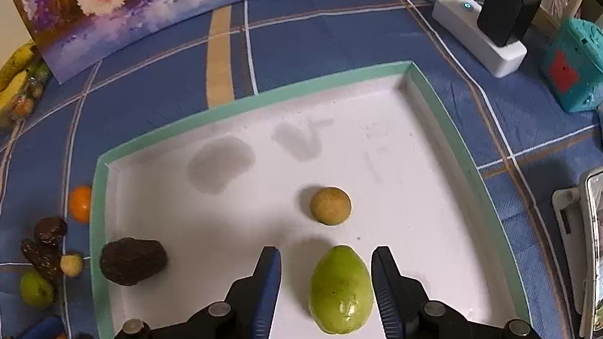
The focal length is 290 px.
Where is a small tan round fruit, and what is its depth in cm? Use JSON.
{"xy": [329, 206], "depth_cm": 18.4}
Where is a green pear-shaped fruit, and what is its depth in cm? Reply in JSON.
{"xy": [339, 287], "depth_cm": 15.0}
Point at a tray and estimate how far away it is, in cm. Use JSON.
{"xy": [220, 184], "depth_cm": 21.8}
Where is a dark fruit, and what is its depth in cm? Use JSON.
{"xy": [128, 261], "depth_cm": 17.0}
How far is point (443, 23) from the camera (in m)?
0.282
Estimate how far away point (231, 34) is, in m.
0.288
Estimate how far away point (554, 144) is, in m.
0.214
